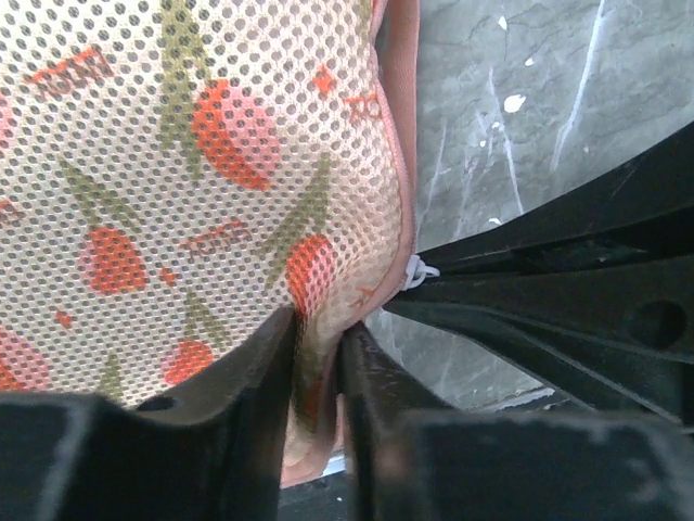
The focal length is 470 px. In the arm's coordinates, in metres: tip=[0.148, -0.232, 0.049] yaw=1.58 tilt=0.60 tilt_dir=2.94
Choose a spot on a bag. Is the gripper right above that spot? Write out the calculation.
Bag: at (148, 173)
Where the gripper would land: (317, 318)
Error right in the picture: about -0.047 m
Error up in the picture: about 0.046 m
Picture right, in the arm's axes = (cos(yaw), sin(yaw)) = (cos(1.58), sin(1.58)) = (-0.009, 1.000)
Picture up, in the arm's axes = (-sin(yaw), cos(yaw)) = (-1.000, -0.009)
Move = error right * picture right + error up * picture up = -0.047 * (-0.009, 1.000) + 0.046 * (-1.000, -0.009) = (-0.046, -0.047) m
Goal = tip + move = (0.148, -0.232) + (-0.046, -0.047) = (0.102, -0.279) m
Length of the move = sqrt((-0.046)^2 + (-0.047)^2) = 0.066 m
Lined up (within 0.02 m)? 0.066 >= 0.02, so no
